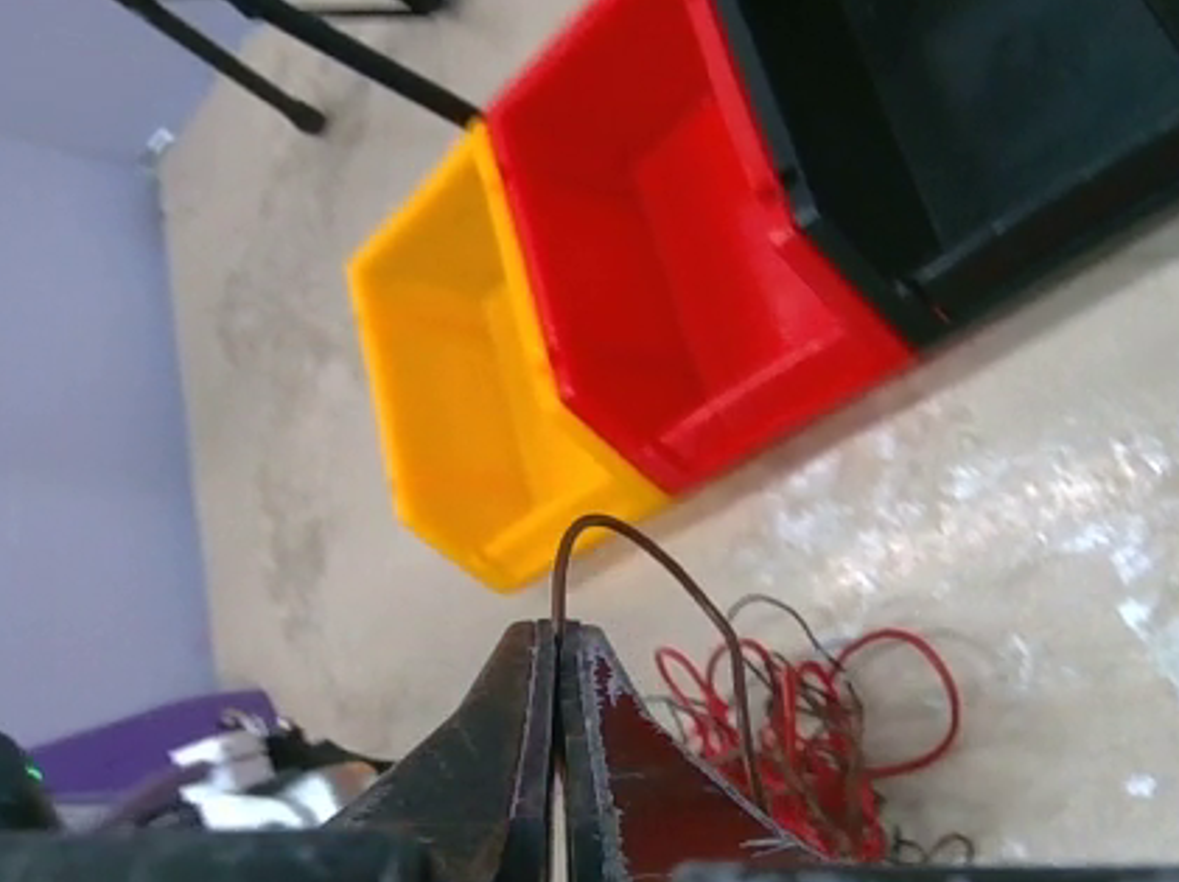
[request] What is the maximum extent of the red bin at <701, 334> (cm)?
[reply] About 18.2cm
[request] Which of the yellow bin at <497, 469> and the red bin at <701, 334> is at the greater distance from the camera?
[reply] The yellow bin
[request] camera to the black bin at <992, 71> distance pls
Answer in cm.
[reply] About 37.9cm
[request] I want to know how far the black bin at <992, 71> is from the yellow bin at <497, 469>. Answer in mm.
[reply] About 283mm
